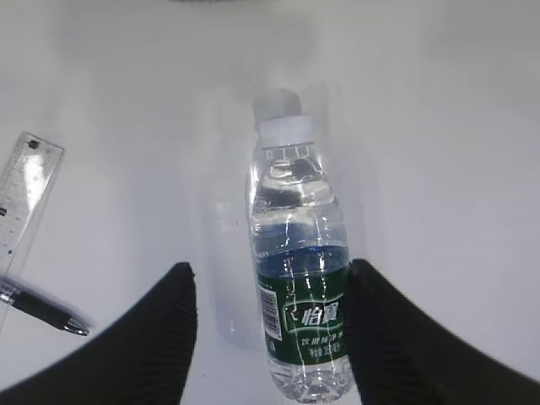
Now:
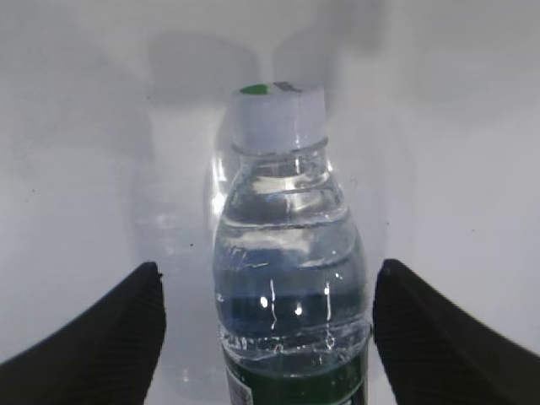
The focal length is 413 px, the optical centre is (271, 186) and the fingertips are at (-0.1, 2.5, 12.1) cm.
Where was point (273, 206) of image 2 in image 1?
[284, 177]
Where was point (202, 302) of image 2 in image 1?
[242, 266]
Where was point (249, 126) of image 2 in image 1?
[270, 133]
